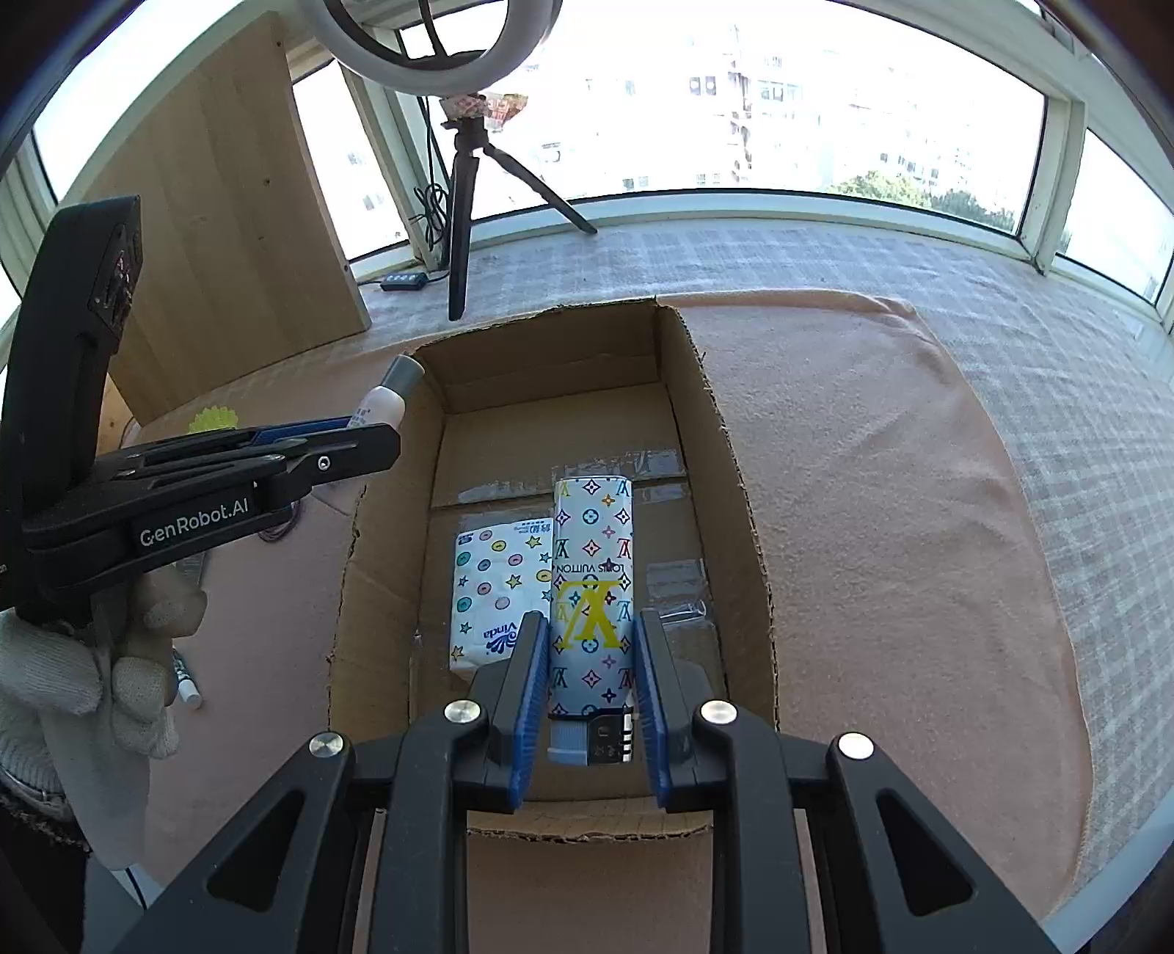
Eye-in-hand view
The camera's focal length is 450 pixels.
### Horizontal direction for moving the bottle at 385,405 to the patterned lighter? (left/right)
right

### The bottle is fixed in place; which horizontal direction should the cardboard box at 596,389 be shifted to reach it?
left

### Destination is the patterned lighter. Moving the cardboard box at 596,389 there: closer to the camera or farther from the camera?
closer

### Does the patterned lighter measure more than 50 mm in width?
no

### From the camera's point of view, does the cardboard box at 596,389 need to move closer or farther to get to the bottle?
closer

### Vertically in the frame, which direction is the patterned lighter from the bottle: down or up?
down

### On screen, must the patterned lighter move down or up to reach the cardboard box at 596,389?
up

